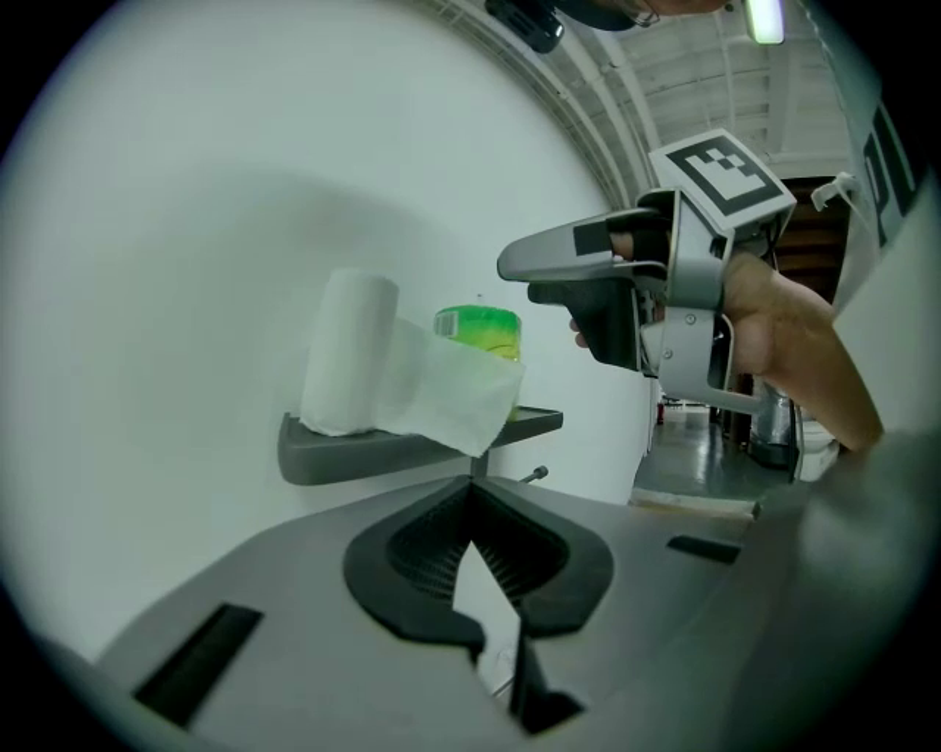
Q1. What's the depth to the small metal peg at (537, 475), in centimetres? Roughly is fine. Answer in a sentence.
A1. In camera coordinates, the small metal peg at (537, 475) has a depth of 27 centimetres.

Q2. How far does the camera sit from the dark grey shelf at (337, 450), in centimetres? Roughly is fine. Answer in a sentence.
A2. In this image, the depth of the dark grey shelf at (337, 450) is roughly 9 centimetres.

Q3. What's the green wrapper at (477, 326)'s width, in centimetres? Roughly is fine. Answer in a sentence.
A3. A grasp on the green wrapper at (477, 326) requires a jaw opening of about 4 centimetres.

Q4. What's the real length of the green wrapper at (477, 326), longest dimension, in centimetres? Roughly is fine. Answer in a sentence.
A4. End to end, the green wrapper at (477, 326) spans about 8 centimetres.

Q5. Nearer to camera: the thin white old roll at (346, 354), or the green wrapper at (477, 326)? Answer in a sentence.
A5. Looking at the thin white old roll at (346, 354) and the green wrapper at (477, 326), what sits nearer the lens is the thin white old roll.

